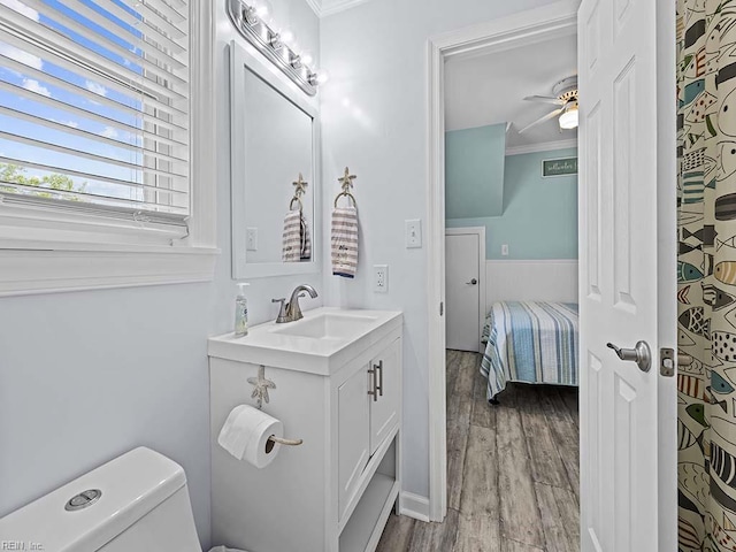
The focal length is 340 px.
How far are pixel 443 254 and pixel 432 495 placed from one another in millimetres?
1111

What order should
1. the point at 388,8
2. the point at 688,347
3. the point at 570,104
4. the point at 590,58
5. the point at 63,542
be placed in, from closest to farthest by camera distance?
the point at 63,542 < the point at 688,347 < the point at 590,58 < the point at 388,8 < the point at 570,104

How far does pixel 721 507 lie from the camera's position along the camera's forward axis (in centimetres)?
67

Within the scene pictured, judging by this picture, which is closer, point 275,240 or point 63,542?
point 63,542

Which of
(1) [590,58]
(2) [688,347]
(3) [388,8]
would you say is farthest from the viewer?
(3) [388,8]

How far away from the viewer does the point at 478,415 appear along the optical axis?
105 inches

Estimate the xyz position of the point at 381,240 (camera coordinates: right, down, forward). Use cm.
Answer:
(6, -17, 168)

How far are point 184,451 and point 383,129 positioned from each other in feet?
5.01

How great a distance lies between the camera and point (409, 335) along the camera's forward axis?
1625 millimetres

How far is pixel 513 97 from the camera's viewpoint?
302 centimetres

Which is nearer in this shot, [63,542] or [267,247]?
[63,542]

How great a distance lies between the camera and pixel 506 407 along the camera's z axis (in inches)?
111

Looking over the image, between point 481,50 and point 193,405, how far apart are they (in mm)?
1850

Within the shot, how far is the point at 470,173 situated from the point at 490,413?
271 cm

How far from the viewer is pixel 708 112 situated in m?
0.74

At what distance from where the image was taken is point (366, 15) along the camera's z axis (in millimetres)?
1688

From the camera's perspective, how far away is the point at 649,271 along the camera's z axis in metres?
0.74

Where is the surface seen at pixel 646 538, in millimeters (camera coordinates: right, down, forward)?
(614, 578, 752)

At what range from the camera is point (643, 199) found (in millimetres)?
765

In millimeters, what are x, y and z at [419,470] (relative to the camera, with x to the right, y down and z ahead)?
(241, 919, 1613)

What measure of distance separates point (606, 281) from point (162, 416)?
1384 mm

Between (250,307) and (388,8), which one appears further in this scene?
(388,8)

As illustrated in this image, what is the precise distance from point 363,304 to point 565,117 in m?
2.39
